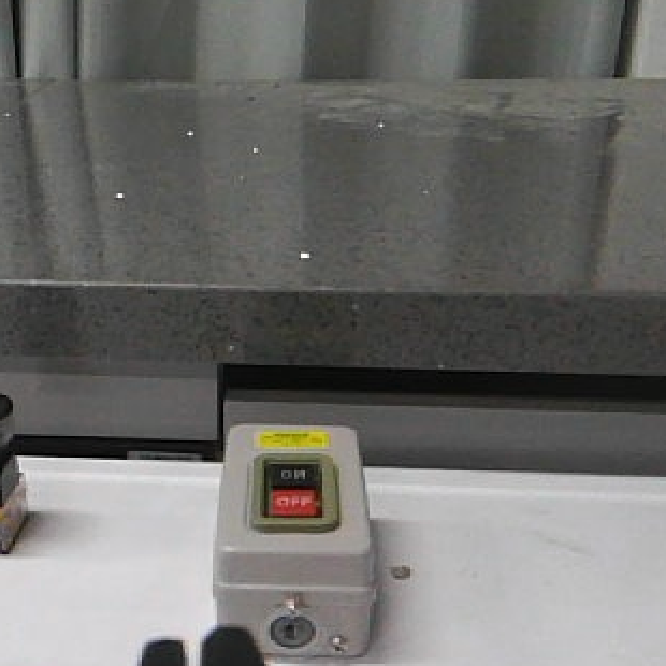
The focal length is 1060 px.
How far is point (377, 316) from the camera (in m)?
0.485
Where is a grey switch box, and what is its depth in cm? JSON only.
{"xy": [293, 531], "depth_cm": 38.6}
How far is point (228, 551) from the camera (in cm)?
37.9
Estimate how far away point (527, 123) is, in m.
0.823
